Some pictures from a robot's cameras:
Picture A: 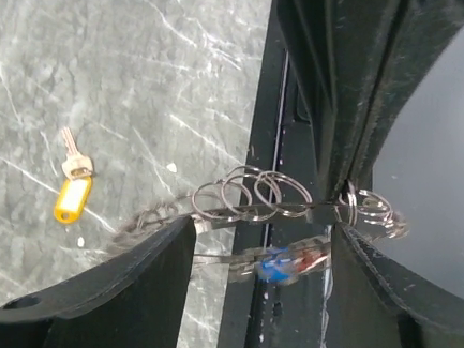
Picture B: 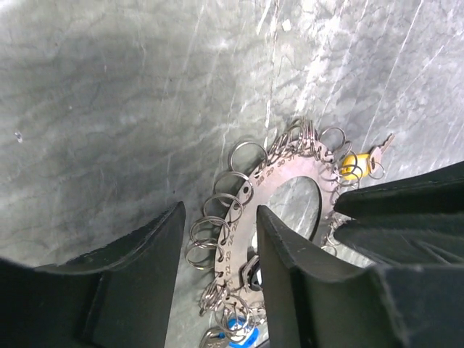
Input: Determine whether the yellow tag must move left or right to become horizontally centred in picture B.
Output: left
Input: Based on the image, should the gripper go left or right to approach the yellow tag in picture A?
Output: left
